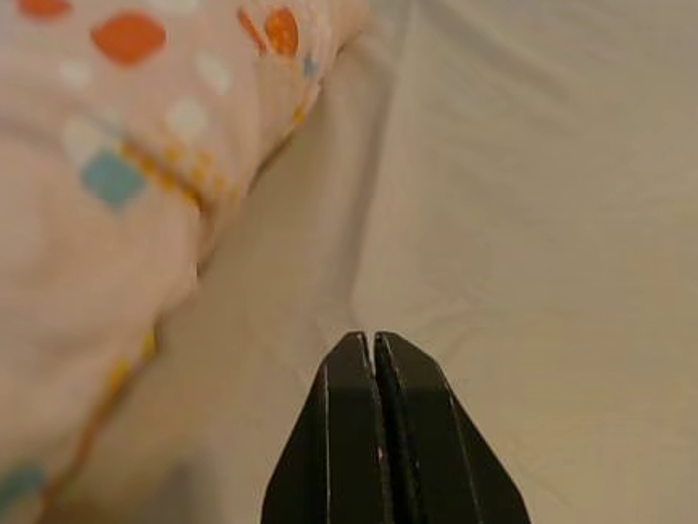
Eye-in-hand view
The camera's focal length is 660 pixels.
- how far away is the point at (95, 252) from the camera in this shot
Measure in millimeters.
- It's roughly 213 mm from the lens.
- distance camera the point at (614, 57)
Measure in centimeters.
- Its depth is about 48.9 cm.
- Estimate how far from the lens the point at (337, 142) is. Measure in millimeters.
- That's 434 mm.
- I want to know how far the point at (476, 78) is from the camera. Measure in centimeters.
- Looks like 48.1 cm.
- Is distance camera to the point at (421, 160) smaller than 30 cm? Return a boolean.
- false
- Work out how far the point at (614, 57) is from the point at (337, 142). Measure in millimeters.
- About 222 mm.
